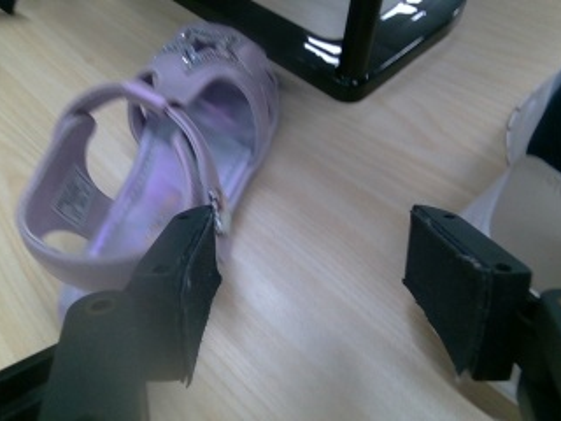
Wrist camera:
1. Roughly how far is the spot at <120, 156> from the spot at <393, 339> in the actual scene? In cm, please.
16.0 centimeters.
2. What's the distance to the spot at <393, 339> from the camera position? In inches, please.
5.9 inches.
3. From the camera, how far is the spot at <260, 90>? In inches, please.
7.2 inches.
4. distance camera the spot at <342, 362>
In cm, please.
14.4 centimeters.
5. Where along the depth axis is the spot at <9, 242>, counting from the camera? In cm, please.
17.1 centimeters.
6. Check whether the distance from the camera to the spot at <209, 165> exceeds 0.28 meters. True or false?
False.
